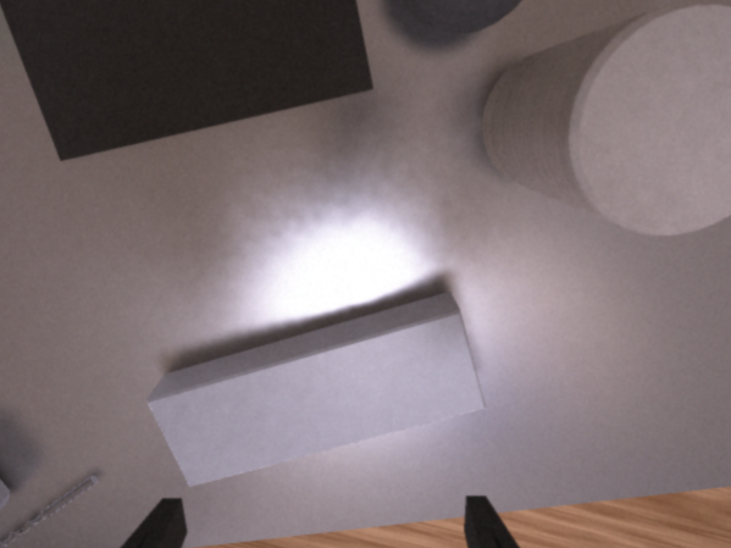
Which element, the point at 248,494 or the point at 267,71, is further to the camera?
the point at 248,494

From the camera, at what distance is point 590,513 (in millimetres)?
210

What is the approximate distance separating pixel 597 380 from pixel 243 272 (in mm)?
136

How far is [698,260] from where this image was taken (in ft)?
0.57

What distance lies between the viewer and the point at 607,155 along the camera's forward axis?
94mm

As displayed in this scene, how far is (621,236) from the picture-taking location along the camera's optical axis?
172mm

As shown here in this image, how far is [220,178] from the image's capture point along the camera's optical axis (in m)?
0.16

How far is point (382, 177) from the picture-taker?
164 mm

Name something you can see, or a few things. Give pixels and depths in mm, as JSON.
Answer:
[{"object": "block", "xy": [319, 391], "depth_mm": 166}]

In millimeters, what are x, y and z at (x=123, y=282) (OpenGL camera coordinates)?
(-85, -3, -174)

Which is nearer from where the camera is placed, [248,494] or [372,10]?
[372,10]

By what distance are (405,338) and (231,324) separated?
0.06 m

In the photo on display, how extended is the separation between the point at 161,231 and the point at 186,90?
0.05 metres

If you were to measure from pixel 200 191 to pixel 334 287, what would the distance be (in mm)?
56

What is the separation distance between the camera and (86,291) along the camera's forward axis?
175 mm

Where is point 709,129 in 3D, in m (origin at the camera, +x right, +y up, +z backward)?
(0.063, 0.027, -0.093)

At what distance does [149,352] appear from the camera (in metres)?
0.18

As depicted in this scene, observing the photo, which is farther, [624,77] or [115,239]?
[115,239]
